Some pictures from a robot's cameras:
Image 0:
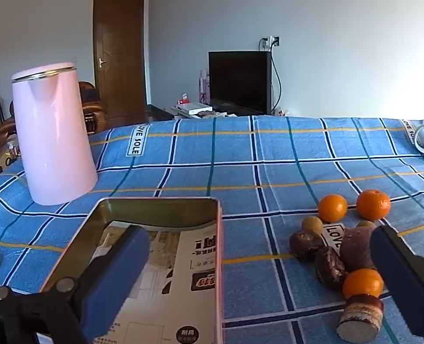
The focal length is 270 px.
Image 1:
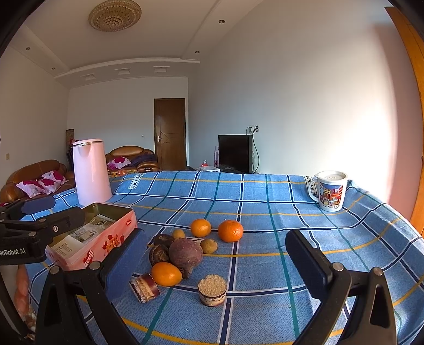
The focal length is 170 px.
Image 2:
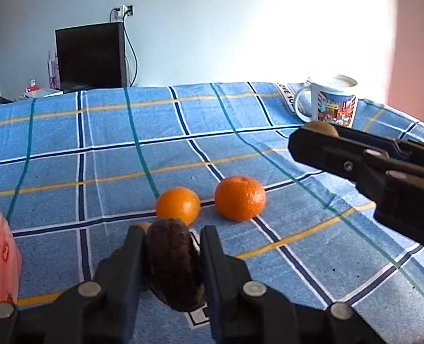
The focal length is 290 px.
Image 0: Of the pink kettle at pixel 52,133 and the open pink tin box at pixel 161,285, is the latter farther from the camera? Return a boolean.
False
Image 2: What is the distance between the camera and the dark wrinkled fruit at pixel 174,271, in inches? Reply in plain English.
From the look of it, the dark wrinkled fruit at pixel 174,271 is 4 inches from the camera.
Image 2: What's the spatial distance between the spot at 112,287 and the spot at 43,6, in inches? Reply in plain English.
The spot at 112,287 and the spot at 43,6 are 115 inches apart.
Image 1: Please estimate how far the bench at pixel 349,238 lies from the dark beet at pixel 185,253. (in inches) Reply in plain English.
In the real scene, the bench at pixel 349,238 and the dark beet at pixel 185,253 are separated by 13 inches, point to point.
